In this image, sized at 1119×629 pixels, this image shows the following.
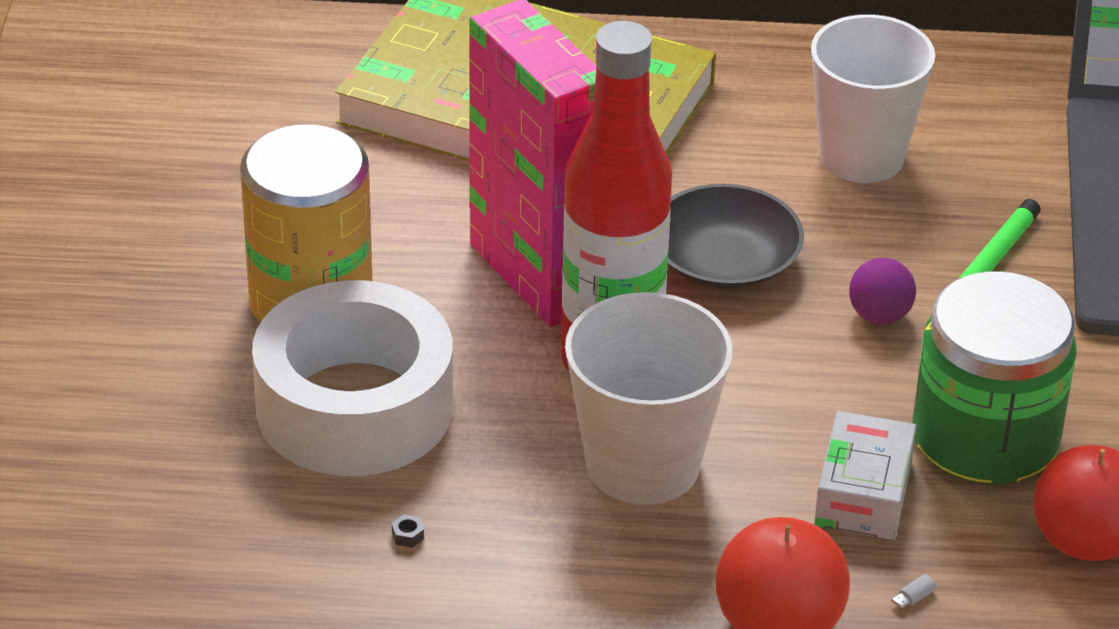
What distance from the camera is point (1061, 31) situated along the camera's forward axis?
2.330m

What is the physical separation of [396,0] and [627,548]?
774 millimetres

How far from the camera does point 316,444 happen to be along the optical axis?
67.38 inches

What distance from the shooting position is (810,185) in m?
1.926

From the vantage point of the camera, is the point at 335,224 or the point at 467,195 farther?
the point at 467,195

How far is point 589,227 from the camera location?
170.7 centimetres

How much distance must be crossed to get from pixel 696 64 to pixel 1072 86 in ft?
0.799

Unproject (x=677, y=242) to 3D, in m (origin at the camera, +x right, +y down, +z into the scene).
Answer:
(0.073, -0.044, 1.873)

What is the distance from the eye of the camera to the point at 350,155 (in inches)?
69.44

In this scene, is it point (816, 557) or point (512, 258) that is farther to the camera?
point (512, 258)

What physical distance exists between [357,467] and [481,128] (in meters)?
0.223

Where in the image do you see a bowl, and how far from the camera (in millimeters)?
(732, 235), 1881 millimeters

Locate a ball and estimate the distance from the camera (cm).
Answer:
[882, 291], 180.1 cm

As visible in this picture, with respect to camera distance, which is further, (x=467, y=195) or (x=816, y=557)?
(x=467, y=195)

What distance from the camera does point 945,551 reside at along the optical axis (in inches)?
66.44

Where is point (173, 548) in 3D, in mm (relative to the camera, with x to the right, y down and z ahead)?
(-212, 128, 1679)

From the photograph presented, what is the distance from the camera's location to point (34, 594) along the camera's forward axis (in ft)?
5.417

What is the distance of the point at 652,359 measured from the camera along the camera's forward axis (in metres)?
1.729

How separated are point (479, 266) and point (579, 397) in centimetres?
21.0
